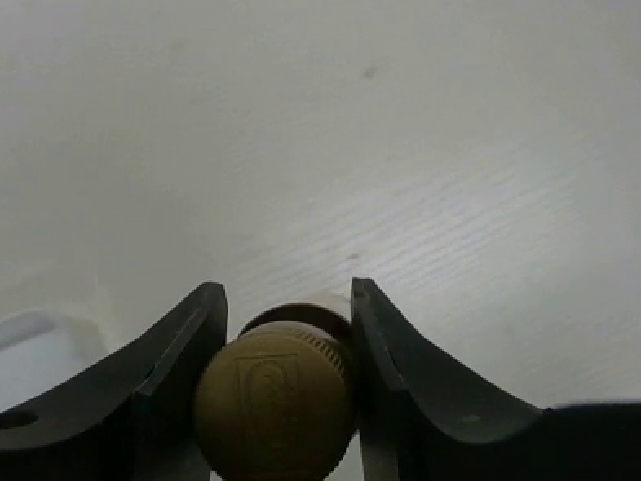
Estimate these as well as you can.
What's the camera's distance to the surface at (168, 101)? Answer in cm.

30.8 cm

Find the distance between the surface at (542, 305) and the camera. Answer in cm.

28.4 cm

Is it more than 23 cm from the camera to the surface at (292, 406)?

no

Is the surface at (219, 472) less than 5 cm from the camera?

no

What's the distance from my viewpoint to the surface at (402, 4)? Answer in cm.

31.3 cm

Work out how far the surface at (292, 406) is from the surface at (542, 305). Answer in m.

0.210 m

